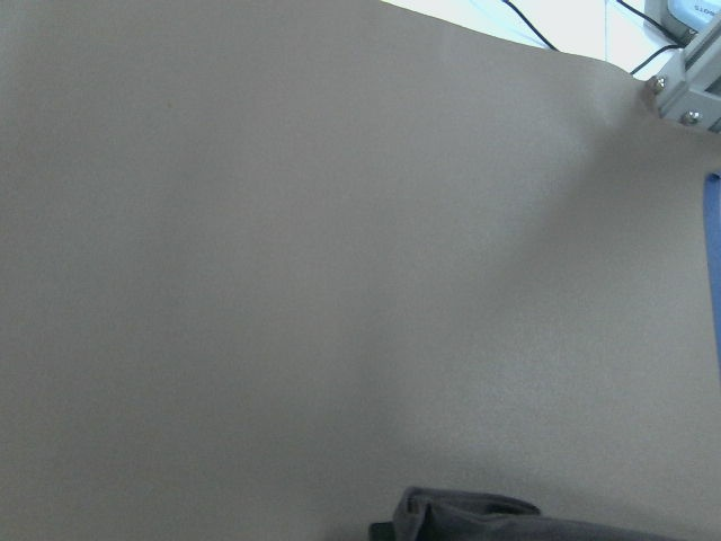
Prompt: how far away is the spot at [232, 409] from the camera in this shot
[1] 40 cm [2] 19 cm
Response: [2] 19 cm

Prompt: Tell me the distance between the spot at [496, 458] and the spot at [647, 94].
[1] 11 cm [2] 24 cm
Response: [2] 24 cm

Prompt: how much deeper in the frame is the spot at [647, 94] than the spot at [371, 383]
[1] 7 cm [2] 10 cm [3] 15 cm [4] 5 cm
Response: [2] 10 cm

